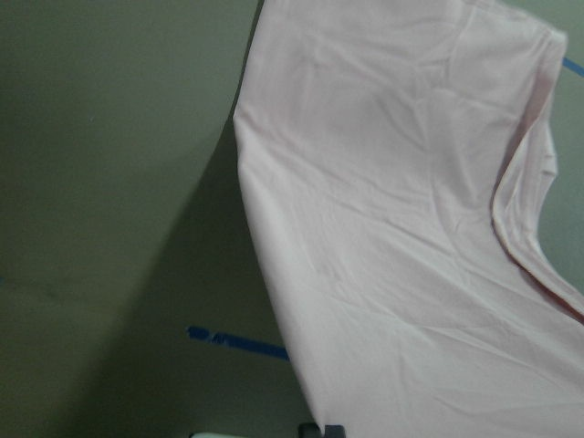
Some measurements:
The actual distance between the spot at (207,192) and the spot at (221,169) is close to 0.9 in.
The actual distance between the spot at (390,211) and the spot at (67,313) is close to 11.6 in.
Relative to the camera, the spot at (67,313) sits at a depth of 13.2 in.
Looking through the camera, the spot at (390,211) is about 16.2 in away.
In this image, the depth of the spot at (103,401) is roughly 13.6 in.
